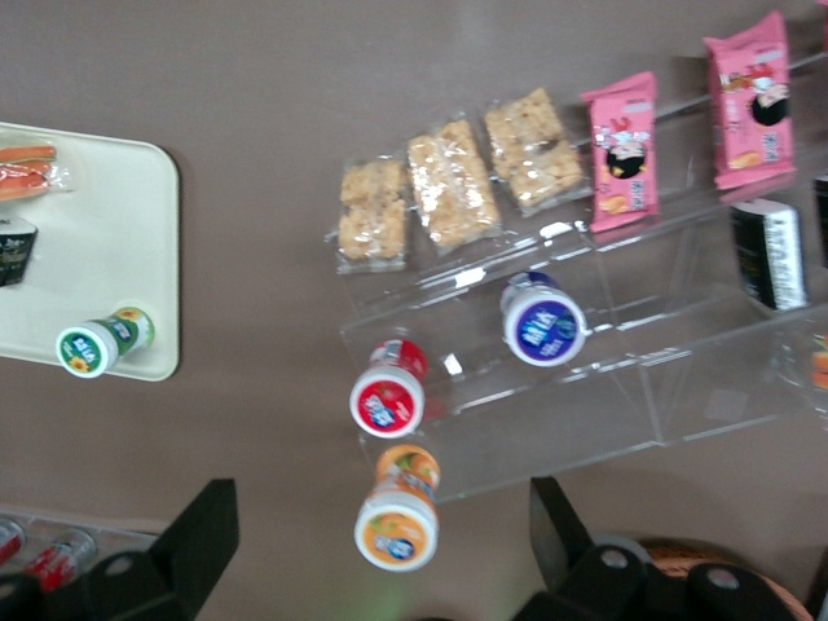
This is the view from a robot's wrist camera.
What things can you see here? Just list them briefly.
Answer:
Small bottles, wrapped snacks, pink packets, dark cartons, a pale tray, a clear rack, cans, gripper fingers
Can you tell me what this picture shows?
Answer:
A robot gripper hovers over a grey surface holding a clear stepped rack of snacks and small bottles, with a pale tray of more items to the left.
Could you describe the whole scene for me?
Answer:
A clear stepped rack on a grey surface holds wrapped crunchy-looking bars, pink packets, a dark carton and small white-capped bottles with colourful labels. To the left, a pale tray carries a green-labelled bottle, a dark container and a wrapped orange-coloured food item. Two black gripper fingers reach in from the bottom edge, near some red and silver cans in the corner.
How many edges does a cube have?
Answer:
A cube has 12 edges.
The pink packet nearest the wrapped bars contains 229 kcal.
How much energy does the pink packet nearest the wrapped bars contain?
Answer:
It contains 229 kcal.
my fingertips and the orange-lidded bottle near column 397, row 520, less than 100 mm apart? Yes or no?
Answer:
no
